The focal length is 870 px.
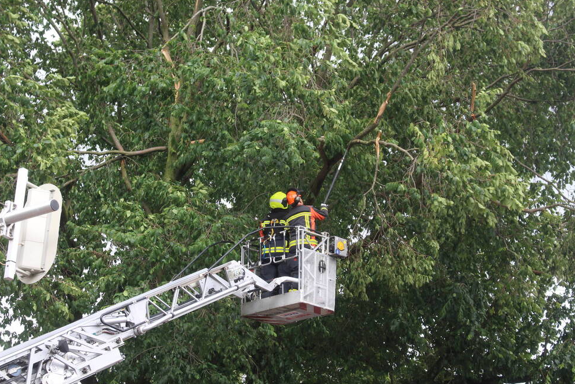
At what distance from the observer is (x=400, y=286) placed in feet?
53.1

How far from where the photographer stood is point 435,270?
58.9ft

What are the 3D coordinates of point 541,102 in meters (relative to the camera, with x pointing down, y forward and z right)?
(-1.88, 18.47, 5.35)

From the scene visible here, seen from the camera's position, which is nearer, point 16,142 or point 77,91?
point 16,142

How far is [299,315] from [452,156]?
4056 mm

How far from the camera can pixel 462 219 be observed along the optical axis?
1460 cm

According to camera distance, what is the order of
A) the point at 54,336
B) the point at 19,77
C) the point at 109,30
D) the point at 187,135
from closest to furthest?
the point at 54,336 → the point at 19,77 → the point at 187,135 → the point at 109,30

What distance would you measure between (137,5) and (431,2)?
7.30 metres

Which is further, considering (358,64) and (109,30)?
(109,30)

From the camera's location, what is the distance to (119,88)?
652 inches

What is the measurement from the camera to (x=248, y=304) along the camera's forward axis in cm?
1232

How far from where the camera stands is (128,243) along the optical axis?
14.9 m

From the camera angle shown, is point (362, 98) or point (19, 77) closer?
point (19, 77)

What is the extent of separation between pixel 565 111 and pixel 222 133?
7.28 metres

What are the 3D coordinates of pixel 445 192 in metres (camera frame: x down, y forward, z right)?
(0.00, 14.36, 2.60)

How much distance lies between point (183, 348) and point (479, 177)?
610 centimetres

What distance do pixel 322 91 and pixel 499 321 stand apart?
7.23 meters

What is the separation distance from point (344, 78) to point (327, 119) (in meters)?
1.98

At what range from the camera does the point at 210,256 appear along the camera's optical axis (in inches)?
576

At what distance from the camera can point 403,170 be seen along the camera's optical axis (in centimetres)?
1665

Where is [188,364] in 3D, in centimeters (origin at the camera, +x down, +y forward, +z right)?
(325, 1644, -187)

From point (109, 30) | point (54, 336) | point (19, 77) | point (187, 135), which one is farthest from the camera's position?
point (109, 30)

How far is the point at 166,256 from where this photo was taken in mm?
14453
